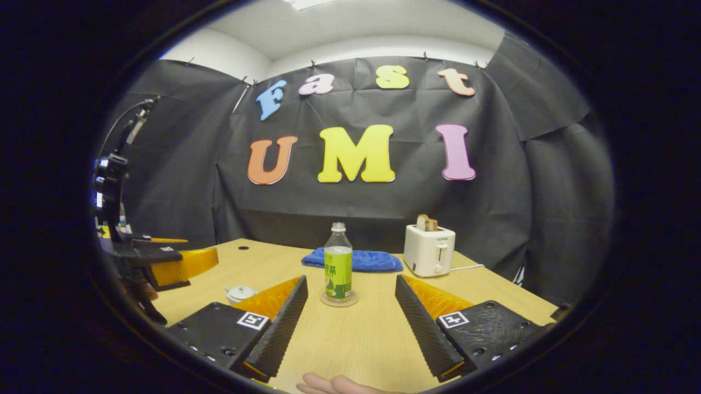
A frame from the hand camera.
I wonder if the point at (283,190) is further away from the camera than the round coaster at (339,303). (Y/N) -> Y
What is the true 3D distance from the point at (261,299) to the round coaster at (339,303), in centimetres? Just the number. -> 30.5
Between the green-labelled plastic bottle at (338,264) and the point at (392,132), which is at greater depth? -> point at (392,132)
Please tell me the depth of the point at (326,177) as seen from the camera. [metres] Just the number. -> 0.817
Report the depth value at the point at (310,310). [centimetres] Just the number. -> 29.8
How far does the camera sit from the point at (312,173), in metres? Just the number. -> 0.830
